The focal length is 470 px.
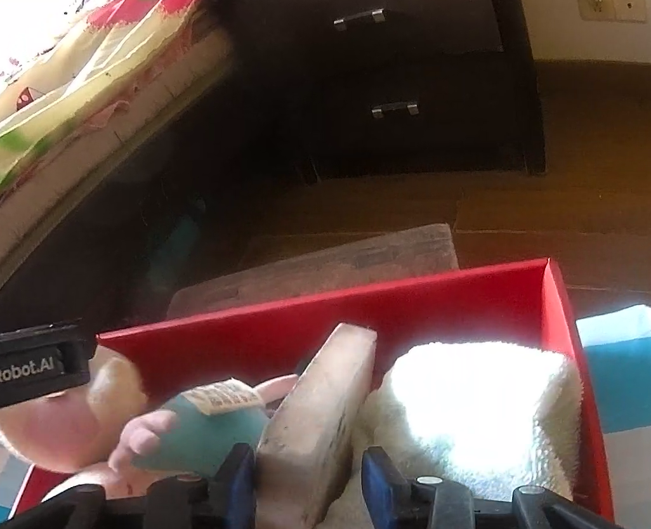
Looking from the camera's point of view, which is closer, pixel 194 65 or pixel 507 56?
pixel 507 56

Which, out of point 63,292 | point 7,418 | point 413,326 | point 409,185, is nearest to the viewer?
point 7,418

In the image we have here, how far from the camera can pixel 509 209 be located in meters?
0.780

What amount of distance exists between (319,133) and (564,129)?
0.542 meters

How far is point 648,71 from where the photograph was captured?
881mm

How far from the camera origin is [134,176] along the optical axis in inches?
26.66

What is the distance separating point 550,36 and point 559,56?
0.056 metres

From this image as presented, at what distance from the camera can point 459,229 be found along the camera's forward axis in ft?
2.556

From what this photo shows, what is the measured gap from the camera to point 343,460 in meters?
0.167

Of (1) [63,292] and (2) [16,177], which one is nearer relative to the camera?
(2) [16,177]

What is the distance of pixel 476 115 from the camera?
2.640 ft

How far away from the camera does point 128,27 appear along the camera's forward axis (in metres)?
0.751

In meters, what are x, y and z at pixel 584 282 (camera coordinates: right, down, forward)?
(0.368, 0.012, 0.604)

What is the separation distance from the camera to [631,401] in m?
0.198

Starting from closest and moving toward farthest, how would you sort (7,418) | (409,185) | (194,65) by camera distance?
(7,418)
(194,65)
(409,185)

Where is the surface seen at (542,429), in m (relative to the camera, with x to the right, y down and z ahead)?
(0.060, 0.043, 0.114)

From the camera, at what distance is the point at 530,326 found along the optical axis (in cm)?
22.1

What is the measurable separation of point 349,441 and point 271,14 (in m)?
0.832

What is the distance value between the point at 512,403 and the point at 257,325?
0.158 m

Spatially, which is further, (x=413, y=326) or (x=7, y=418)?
(x=413, y=326)

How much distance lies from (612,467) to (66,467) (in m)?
0.251

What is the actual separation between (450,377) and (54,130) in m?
0.587

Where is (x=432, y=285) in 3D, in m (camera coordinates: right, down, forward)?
(0.050, 0.009, 0.220)
